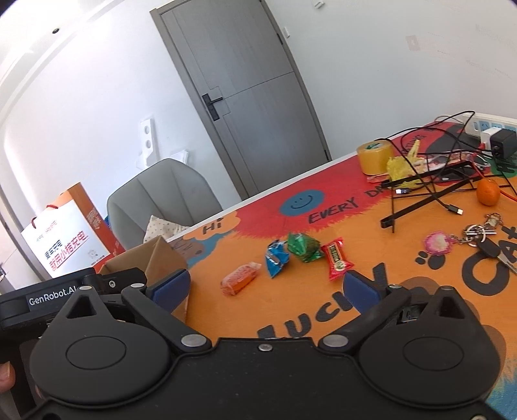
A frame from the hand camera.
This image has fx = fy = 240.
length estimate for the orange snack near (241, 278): 6.7 cm
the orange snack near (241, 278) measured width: 2.8 cm
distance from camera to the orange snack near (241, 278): 33.7 cm
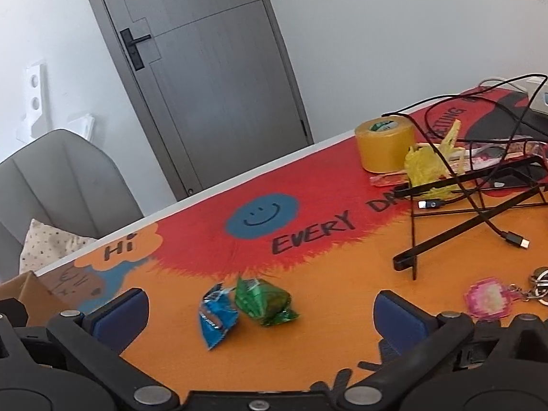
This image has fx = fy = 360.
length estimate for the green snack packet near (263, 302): 5.7 cm
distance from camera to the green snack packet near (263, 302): 26.7 cm
